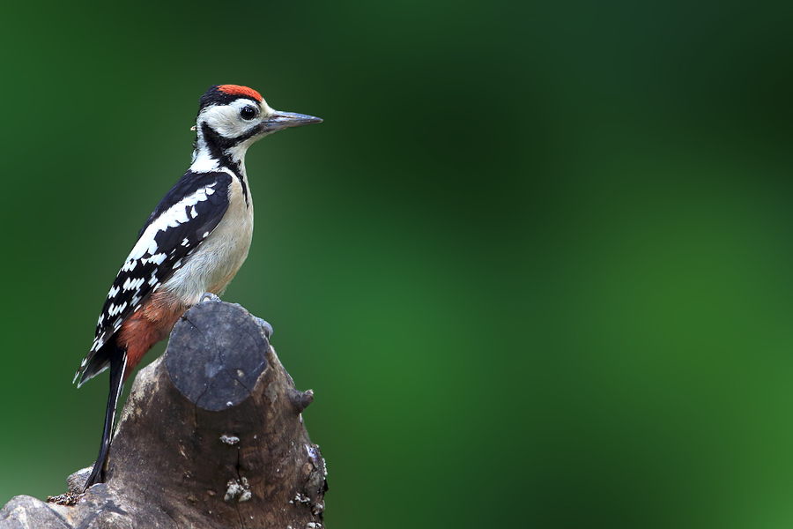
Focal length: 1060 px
Between the spot at pixel (244, 454) and the woodpecker at (183, 243), the distance is 5 inches.
The estimated depth of the woodpecker from the camera is 20 inches.
Looking through the camera, the spot at pixel (234, 340) is about 16 inches away.
The spot at pixel (231, 413) lies at roughly 16 inches from the camera.
The distance between the camera and the spot at pixel (244, 454) comes out to 17 inches.
The range from the camera to the spot at pixel (221, 398) is 16 inches.
Measured in 3D, the distance from the spot at pixel (221, 398) to the spot at pixel (234, 340) is 1 inch.
